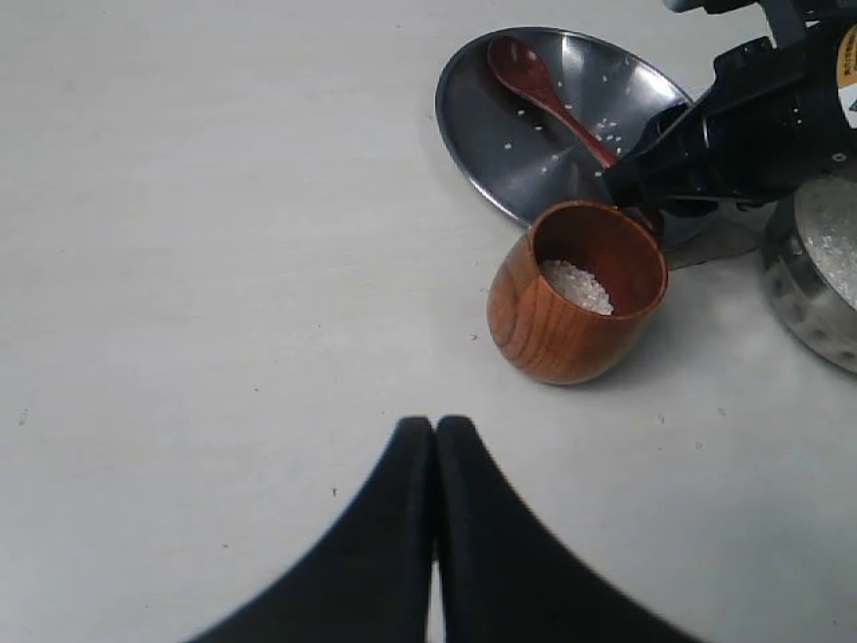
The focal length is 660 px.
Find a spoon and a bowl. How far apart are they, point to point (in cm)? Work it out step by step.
Spoon: pixel (516, 66), depth ~ 46.7 cm
Bowl: pixel (560, 342), depth ~ 29.9 cm
Gap in the image plane ~ 18.2 cm
Depth gap = 46.7 - 29.9 = 16.8 cm
Total distance = sqrt(gap in the image plane**2 + depth gap**2) = sqrt(18.2**2 + 16.8**2) = 24.8 cm
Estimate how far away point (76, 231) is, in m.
0.342
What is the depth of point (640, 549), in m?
0.314
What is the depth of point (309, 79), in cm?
43.8
